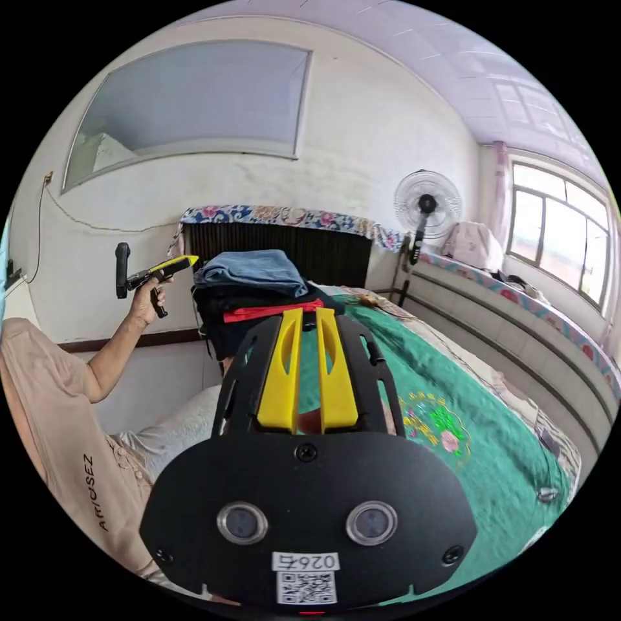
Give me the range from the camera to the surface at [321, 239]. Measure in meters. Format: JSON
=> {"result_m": 1.164}
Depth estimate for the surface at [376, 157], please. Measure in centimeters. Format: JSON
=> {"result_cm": 109.1}
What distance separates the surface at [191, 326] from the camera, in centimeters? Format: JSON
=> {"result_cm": 120.8}
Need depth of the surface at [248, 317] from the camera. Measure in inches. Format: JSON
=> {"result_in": 23.5}
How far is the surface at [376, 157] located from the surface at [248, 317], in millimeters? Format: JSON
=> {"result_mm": 1543}
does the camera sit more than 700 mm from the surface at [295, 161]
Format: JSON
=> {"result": true}
